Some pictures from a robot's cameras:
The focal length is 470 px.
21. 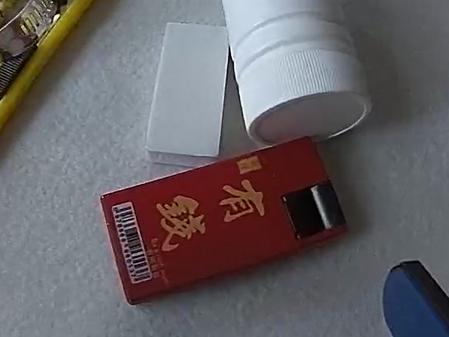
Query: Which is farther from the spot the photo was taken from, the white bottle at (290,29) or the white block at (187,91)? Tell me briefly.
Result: the white block
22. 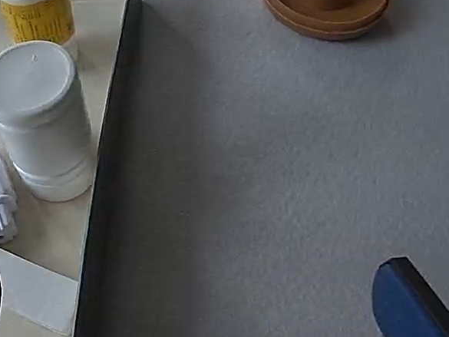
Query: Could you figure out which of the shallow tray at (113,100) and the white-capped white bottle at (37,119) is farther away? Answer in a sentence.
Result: I'd go with the shallow tray.
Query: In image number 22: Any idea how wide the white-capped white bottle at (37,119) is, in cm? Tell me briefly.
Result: About 3.6 centimeters.
